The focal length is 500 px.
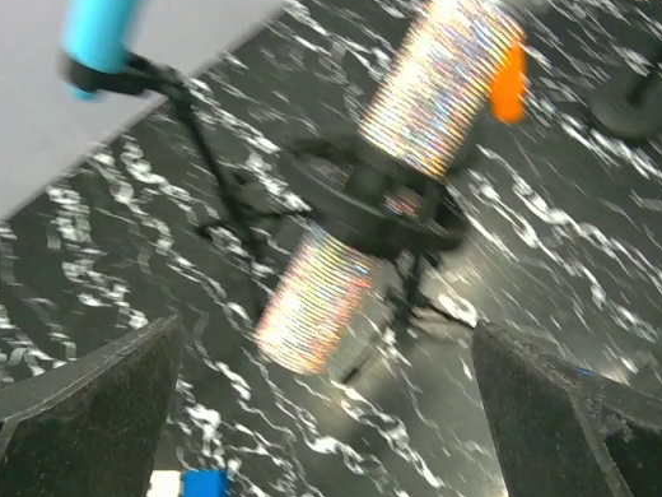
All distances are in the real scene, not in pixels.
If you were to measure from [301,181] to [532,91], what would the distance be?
603 millimetres

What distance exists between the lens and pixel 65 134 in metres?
0.686

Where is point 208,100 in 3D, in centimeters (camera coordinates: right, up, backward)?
(-18.2, 21.9, -74.7)

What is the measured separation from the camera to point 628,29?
0.728 metres

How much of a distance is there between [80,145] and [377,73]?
1.442 feet

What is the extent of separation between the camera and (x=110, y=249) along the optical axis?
2.167ft

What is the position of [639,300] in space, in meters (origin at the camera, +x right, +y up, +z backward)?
(0.357, -0.060, -0.568)

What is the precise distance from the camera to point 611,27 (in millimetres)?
732

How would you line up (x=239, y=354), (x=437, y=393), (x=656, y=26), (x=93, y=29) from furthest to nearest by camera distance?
(x=656, y=26), (x=239, y=354), (x=437, y=393), (x=93, y=29)

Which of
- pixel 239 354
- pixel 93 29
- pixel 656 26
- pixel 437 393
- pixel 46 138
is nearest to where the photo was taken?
pixel 93 29

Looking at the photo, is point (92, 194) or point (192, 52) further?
point (192, 52)

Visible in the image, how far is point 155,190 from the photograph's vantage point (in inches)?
27.22

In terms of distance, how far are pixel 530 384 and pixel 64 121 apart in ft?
2.372

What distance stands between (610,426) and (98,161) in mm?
763

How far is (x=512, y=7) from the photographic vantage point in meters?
0.198

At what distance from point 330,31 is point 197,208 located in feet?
1.142

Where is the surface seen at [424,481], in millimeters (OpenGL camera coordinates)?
(99, -244, -512)

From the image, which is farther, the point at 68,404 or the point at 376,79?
the point at 376,79

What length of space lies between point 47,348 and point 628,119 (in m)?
0.795

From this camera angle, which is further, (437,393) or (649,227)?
(649,227)

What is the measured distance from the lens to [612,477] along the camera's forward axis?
75 mm

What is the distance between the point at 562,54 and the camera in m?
0.720

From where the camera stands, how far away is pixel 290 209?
656 mm
